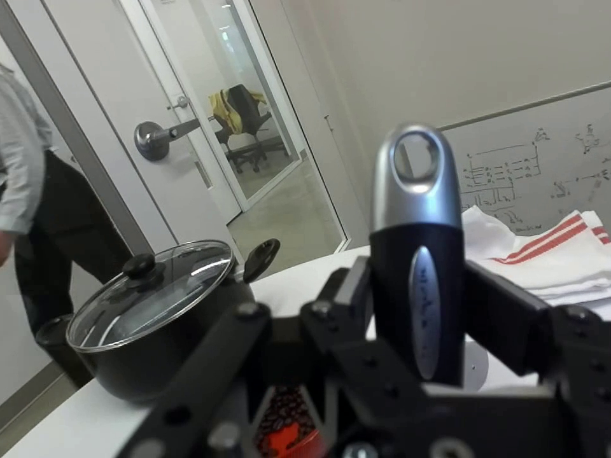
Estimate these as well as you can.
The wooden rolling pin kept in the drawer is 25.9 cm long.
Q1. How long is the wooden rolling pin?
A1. The wooden rolling pin is 25.9 cm long.

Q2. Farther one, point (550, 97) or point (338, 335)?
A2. point (550, 97)

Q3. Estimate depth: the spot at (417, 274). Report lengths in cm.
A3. 15

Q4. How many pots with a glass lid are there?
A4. There is one pot with a glass lid.

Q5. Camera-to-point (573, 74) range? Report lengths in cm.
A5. 161

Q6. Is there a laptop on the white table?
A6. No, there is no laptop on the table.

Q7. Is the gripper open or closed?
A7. The gripper is closed around a black and silver handle.

